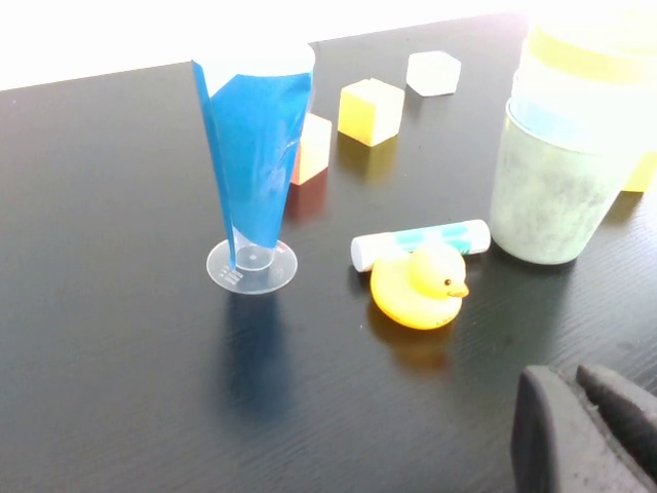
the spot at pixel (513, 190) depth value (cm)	34.9
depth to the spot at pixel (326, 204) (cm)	41.2
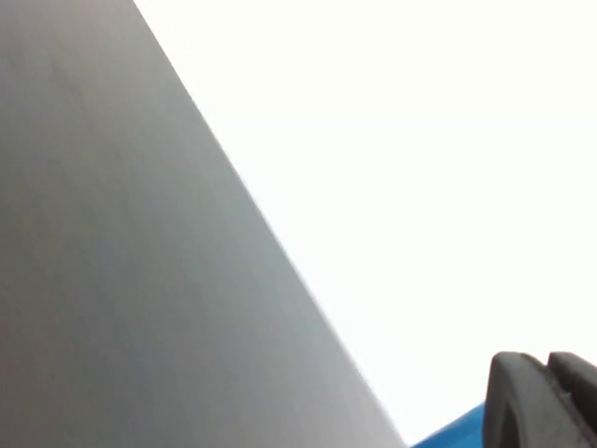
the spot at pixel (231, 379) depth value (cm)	31.6
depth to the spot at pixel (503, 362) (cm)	11.0
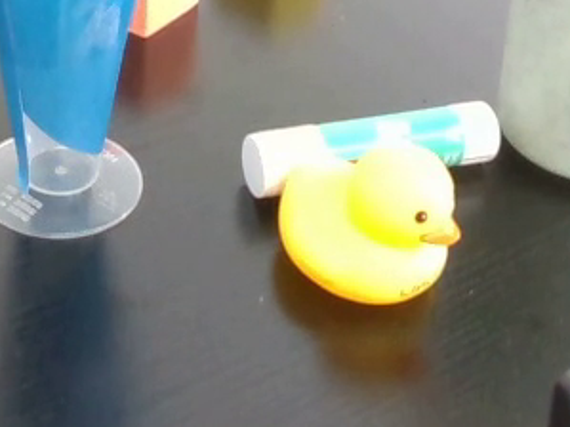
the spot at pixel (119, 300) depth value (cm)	31.4
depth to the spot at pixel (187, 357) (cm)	30.1
